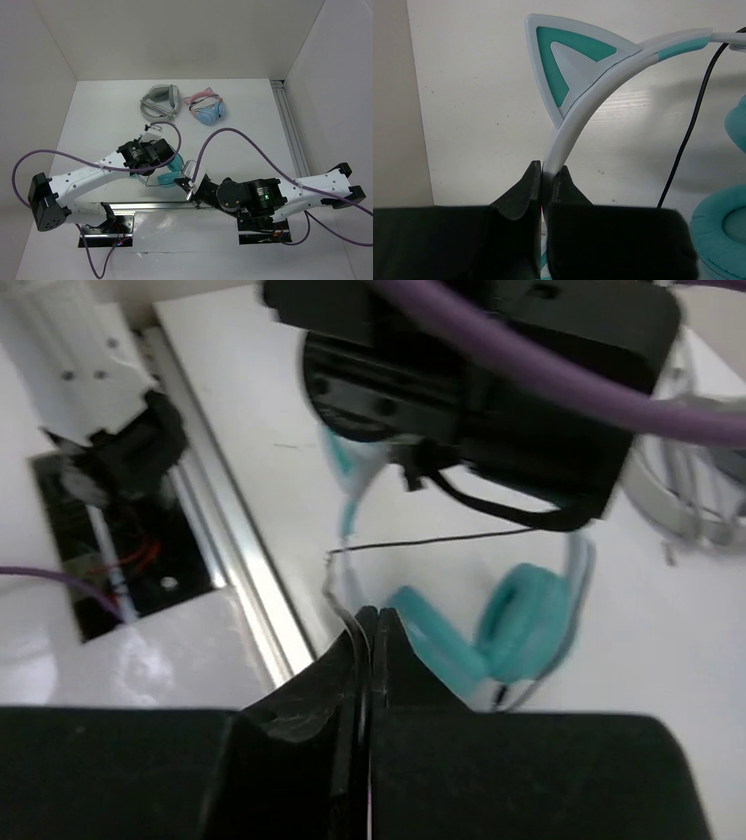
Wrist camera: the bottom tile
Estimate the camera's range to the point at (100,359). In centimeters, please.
About 32 centimeters.

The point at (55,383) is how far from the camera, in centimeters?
About 32 centimeters.

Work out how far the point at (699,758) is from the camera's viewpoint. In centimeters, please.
About 45 centimeters.

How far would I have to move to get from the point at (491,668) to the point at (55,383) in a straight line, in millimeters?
About 326 millimeters.

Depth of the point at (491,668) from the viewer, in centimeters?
About 36 centimeters.

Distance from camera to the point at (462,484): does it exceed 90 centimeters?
No.

